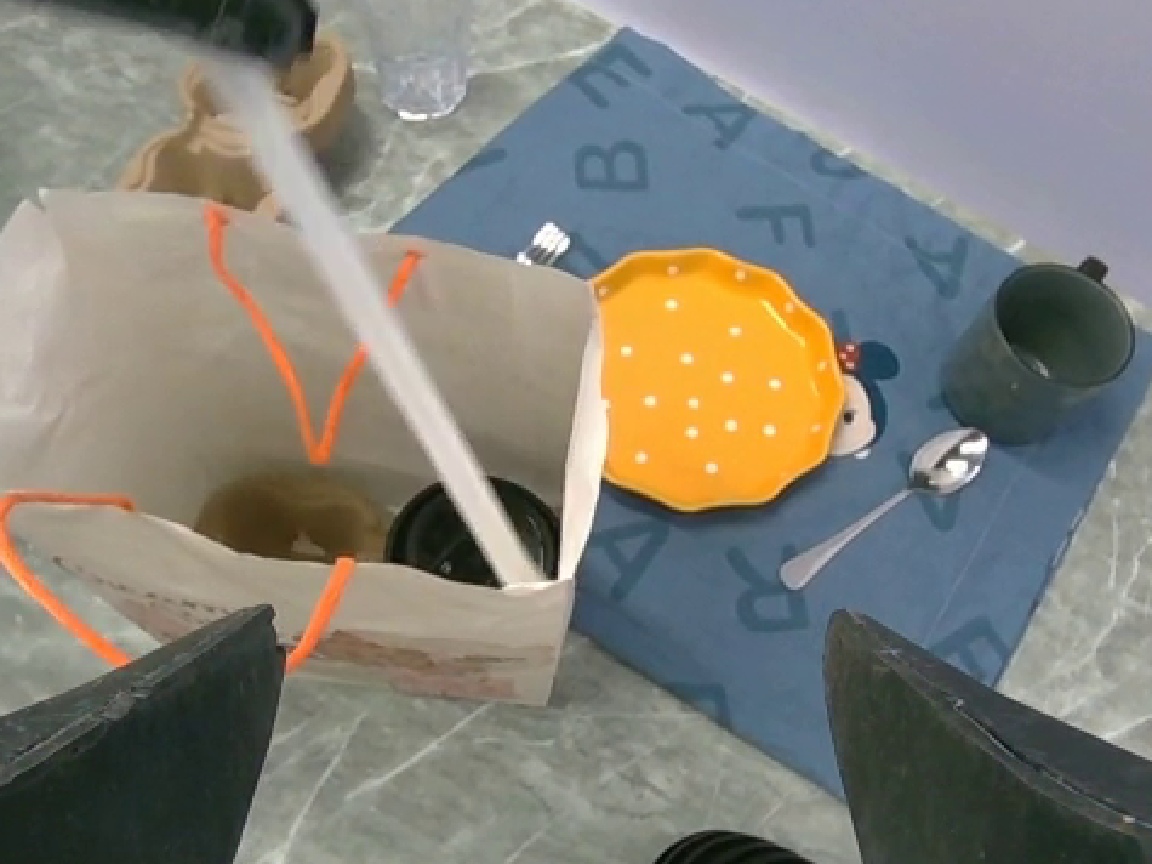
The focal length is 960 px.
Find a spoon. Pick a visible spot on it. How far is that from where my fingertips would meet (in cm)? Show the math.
Where the fingertips would meet: pixel (547, 635), depth ≈ 14.9 cm
Spoon: pixel (947, 459), depth ≈ 61.9 cm
Forward = object depth - fingertip depth = 61.9 - 14.9 = 47.0 cm
Right of the fingertips ≈ 24.3 cm
Down from the fingertips ≈ -5.5 cm
Straight-line distance = sqrt(forward^2 + right^2 + down^2) = sqrt(47.0^2 + 24.3^2 + (-5.5)^2) = 53.2 cm
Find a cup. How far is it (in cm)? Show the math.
Position in the image: (1051, 340)
Opposite edges: (992, 296), (1081, 402)
Span in the image = sqrt((1081 - 992)^2 + (402 - 296)^2) = 138 px
Physical span ≈ 8.6 cm
Distance from the camera = focal length * physical span / span in the image = 960 * 8.6 / 138 = 59.8 cm
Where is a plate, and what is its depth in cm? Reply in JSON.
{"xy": [721, 382], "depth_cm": 63.8}
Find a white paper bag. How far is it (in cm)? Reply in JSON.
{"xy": [107, 370], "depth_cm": 39.2}
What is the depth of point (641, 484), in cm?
60.2
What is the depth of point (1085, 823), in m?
0.072
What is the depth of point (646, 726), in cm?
55.8
